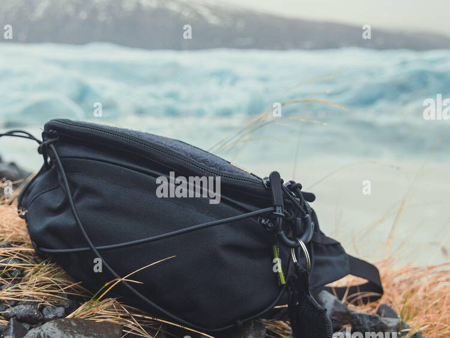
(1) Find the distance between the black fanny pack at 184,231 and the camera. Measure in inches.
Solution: Close to 16 in.
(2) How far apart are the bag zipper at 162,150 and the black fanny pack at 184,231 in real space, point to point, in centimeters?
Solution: That's roughly 8 cm.
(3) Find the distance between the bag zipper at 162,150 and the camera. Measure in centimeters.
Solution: The bag zipper at 162,150 sits about 44 cm away.
